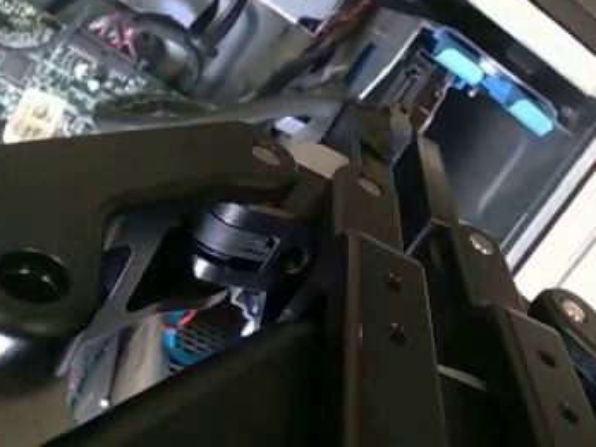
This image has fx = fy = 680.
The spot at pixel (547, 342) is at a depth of 3.7 in.
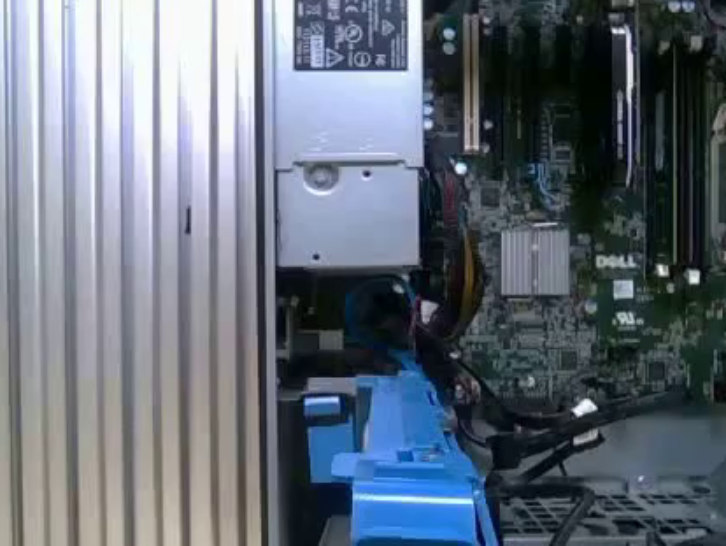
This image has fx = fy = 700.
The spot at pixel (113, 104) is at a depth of 18.7 in.
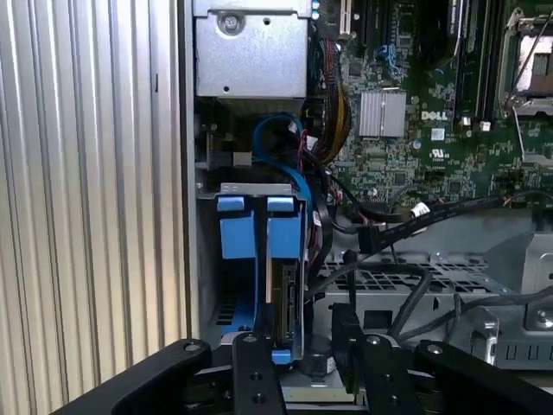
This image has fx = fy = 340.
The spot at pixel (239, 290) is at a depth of 13.3 in.
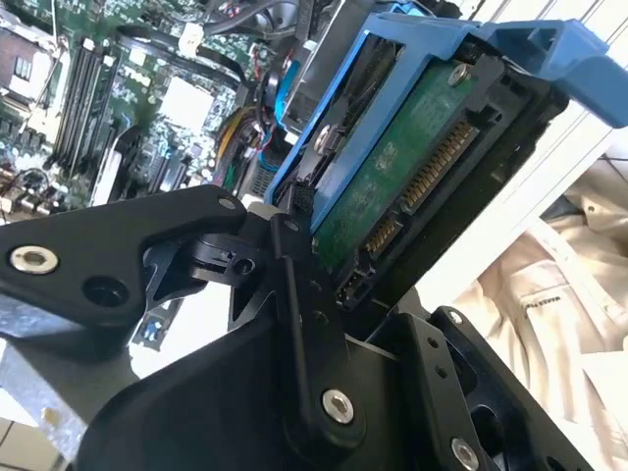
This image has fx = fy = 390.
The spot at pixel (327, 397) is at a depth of 2.5 in.
